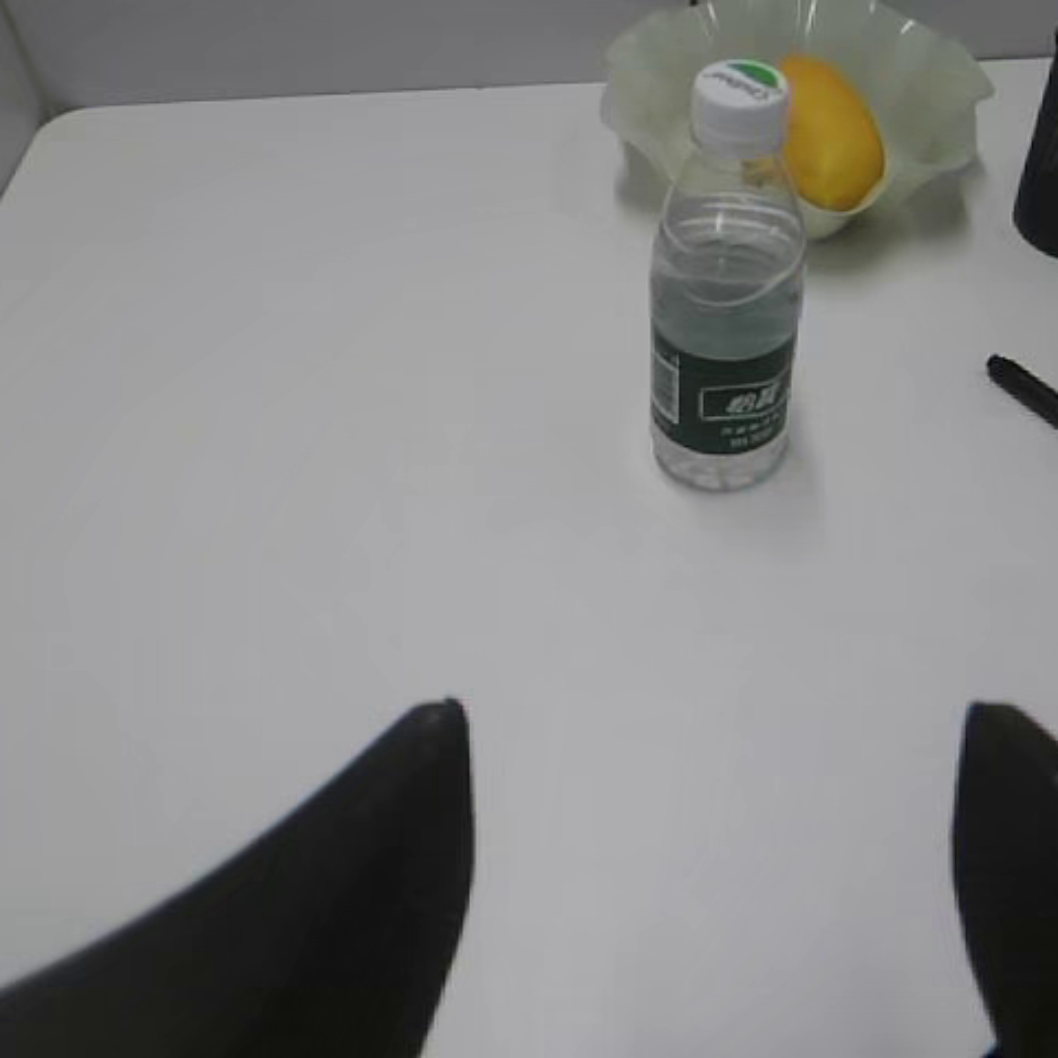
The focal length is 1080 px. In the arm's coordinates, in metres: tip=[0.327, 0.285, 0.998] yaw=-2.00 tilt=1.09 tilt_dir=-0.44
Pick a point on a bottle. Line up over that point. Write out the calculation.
Bottle: pixel (730, 287)
Spot straight below the gripper: below the picture
Error right in the picture ~ 0.015 m
Error up in the picture ~ 0.254 m
Picture right, in the arm's axes = (cos(yaw), sin(yaw)) = (cos(-2.00), sin(-2.00)) = (-0.416, -0.909)
Picture up, in the arm's axes = (-sin(yaw), cos(yaw)) = (0.909, -0.416)
Move = error right * picture right + error up * picture up = 0.015 * (-0.416, -0.909) + 0.254 * (0.909, -0.416) = (0.225, -0.119) m
Target = tip + move = (0.327, 0.285) + (0.225, -0.119) = (0.552, 0.166) m
Distance to move = sqrt(0.225**2 + (-0.119)**2) = 0.255 m
Lined up already (within 0.02 m)? 0.255 >= 0.02, so no
